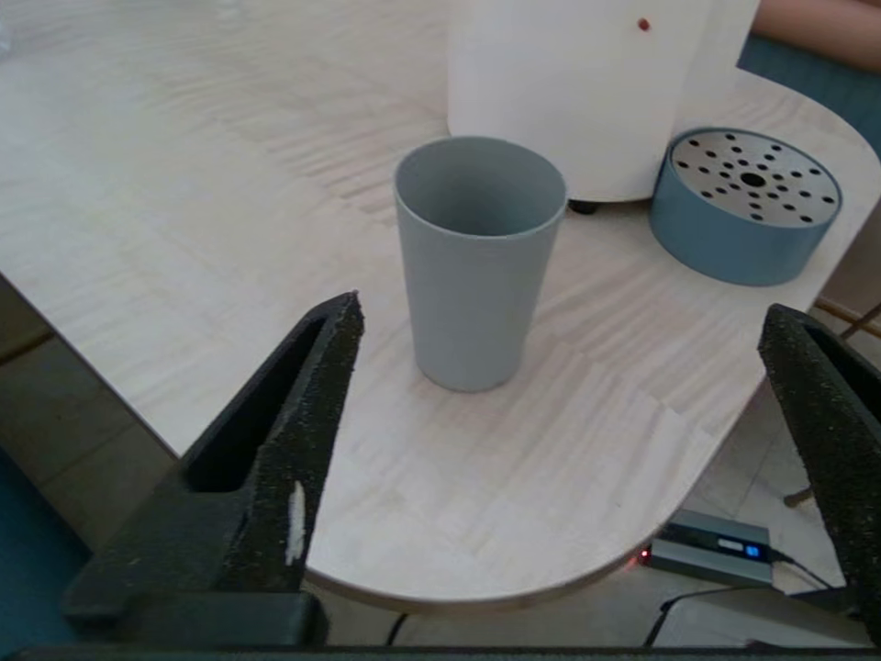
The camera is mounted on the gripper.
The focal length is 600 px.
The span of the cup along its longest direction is 132 mm.
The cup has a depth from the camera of 257 mm.
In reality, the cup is 67 mm wide.
